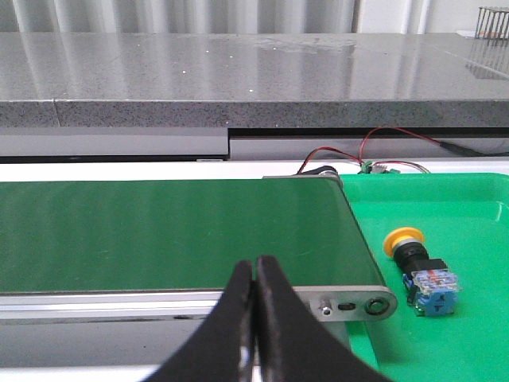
<question>Which side would I find the green conveyor belt at (176,231) on relative to my fingers, left or right? Tell me briefly.</question>
<answer>Hmm, left.</answer>
<question>How far is the green tray at (469,216) from the end of the gripper fingers (cm)? Round it. Tell me briefly.</question>
<answer>roughly 42 cm</answer>
<question>Whether the button at (421,270) is to the gripper's right.</question>
<answer>Yes</answer>
<question>What forward distance along the gripper's pointing direction separates the fingertips from the button at (421,270) (cm)? Round it. Tell me briefly.</question>
<answer>Roughly 19 cm ahead of the tips.</answer>
